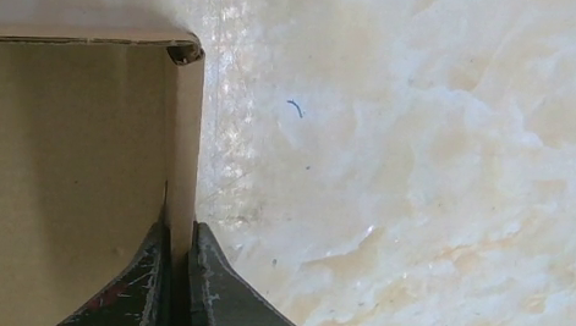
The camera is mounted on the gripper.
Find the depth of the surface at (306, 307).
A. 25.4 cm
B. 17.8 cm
B
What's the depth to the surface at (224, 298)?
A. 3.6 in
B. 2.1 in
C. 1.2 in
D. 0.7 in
A
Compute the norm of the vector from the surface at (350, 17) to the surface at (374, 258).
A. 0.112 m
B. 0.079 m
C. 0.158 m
B
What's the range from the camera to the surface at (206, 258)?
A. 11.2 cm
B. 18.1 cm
A
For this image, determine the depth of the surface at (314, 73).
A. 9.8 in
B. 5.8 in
B
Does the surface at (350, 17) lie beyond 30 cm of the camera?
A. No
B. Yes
A
